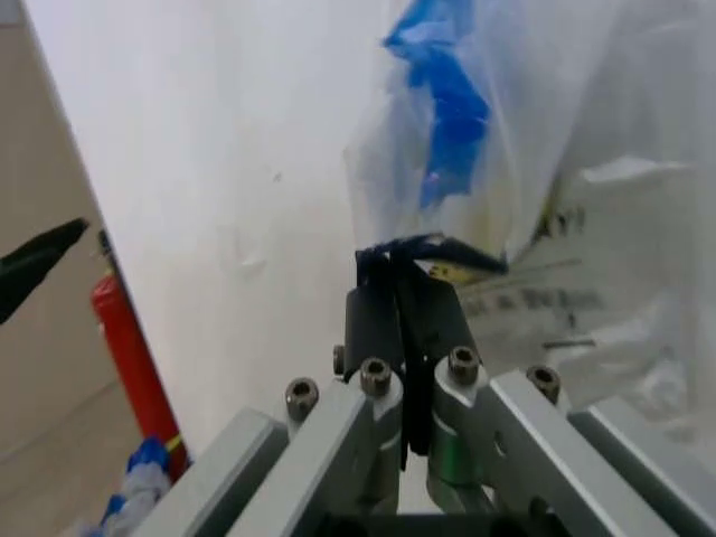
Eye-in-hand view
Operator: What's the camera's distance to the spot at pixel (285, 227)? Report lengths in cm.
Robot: 47.2 centimetres
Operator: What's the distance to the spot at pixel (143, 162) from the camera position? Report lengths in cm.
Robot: 62.3 centimetres
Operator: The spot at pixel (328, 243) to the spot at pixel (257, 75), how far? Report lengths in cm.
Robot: 17.1 centimetres
